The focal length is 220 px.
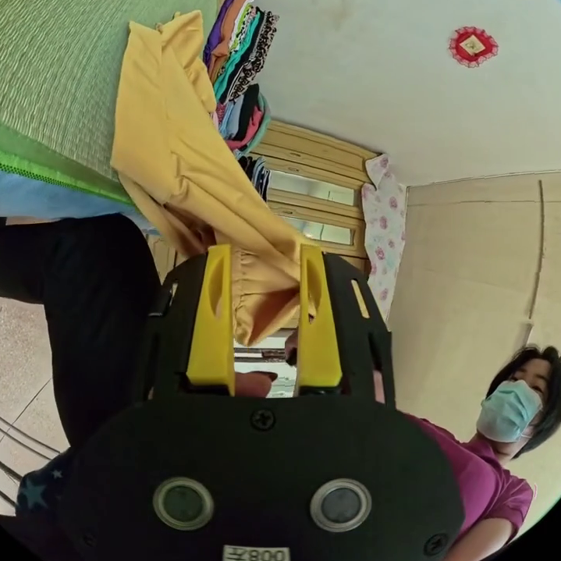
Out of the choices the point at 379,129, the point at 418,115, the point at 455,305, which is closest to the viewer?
the point at 418,115

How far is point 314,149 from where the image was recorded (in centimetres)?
189.0

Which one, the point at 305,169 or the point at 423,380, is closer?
the point at 305,169

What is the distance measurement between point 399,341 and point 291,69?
11.638 ft

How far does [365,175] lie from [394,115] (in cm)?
76.6

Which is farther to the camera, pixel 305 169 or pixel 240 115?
pixel 305 169

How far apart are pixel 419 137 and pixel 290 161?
1314 mm

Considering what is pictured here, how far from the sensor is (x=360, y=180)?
2096 millimetres

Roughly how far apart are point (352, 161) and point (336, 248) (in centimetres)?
94.2

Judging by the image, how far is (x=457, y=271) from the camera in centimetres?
225.0

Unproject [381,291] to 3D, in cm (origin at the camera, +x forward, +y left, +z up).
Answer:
(230.2, -112.1, -13.9)

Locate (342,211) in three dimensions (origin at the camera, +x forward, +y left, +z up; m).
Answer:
(2.156, -0.659, 0.705)

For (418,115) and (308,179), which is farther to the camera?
(308,179)

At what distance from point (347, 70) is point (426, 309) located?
9.557 feet

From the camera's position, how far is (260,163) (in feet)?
4.293

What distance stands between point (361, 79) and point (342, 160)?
98.3 centimetres

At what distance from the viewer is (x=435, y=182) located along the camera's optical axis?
2499 millimetres

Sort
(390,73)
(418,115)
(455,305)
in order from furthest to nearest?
(455,305), (418,115), (390,73)

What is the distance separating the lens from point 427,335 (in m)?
2.599

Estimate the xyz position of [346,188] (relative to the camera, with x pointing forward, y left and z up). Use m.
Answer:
(2.112, -0.703, 0.942)

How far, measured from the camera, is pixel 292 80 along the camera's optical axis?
115.4cm

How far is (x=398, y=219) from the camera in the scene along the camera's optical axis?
231.9cm

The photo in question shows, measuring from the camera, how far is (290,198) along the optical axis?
195.2 centimetres
